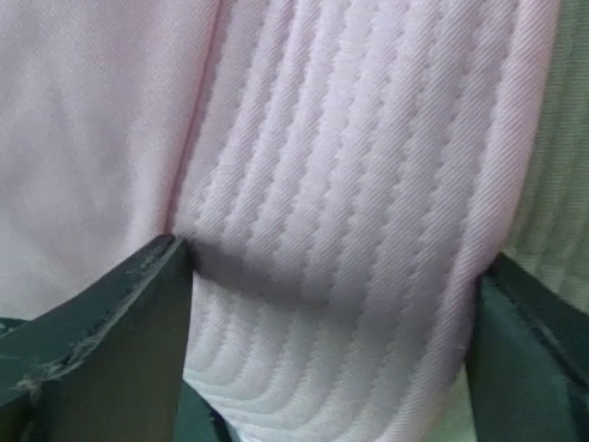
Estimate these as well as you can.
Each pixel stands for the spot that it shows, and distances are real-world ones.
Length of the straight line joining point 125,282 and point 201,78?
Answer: 37 mm
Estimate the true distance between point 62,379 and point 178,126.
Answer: 61 mm
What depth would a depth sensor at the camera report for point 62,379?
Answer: 84 mm
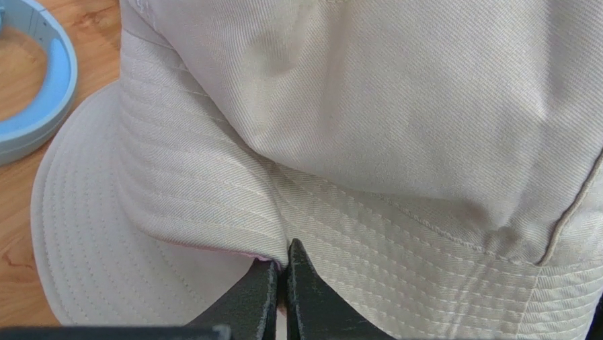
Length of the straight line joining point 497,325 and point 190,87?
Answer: 133 mm
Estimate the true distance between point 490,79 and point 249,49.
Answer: 69 mm
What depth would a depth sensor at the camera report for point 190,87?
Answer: 145 mm
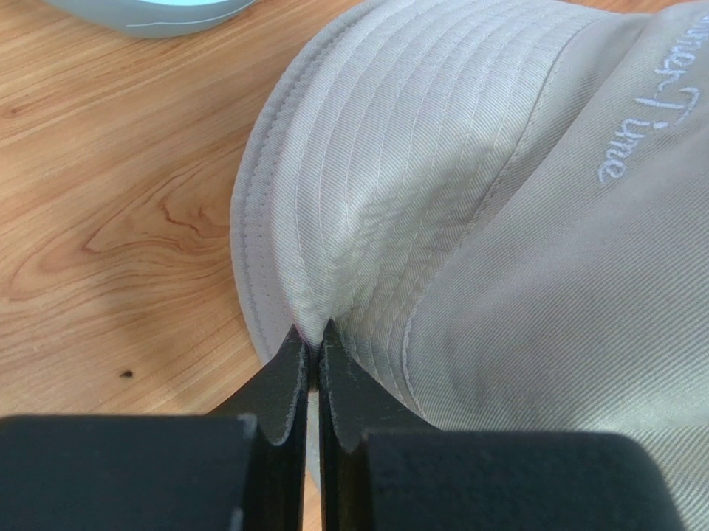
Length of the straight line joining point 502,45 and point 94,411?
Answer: 230 mm
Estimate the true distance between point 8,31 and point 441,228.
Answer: 212 mm
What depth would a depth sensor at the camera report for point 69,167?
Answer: 213 mm
